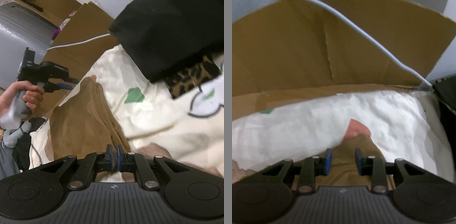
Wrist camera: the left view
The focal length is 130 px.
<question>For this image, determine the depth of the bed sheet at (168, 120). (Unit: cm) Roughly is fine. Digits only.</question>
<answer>17</answer>
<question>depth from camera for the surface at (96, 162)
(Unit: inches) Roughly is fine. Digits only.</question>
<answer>3</answer>
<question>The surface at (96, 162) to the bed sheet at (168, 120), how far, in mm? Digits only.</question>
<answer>126</answer>
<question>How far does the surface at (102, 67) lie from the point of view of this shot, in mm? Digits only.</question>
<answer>417</answer>
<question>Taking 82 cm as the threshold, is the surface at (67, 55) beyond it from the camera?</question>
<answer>no</answer>
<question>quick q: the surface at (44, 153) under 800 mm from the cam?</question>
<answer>yes</answer>
